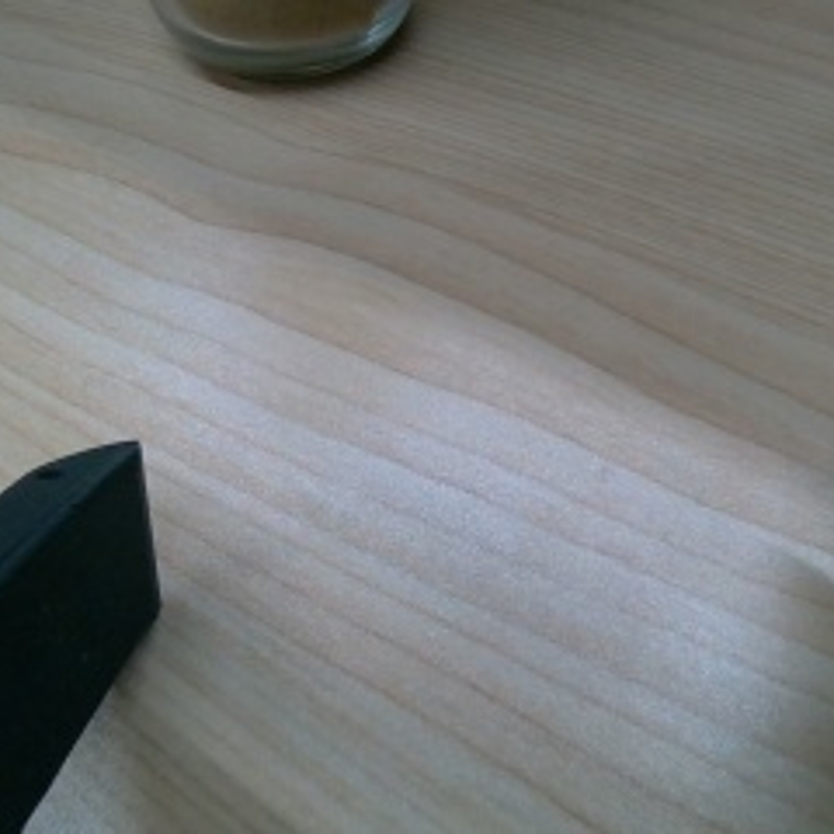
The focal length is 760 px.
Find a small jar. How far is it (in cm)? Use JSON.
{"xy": [279, 39], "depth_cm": 14.9}
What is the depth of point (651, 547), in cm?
9.6
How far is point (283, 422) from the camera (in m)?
0.11
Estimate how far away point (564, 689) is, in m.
0.09
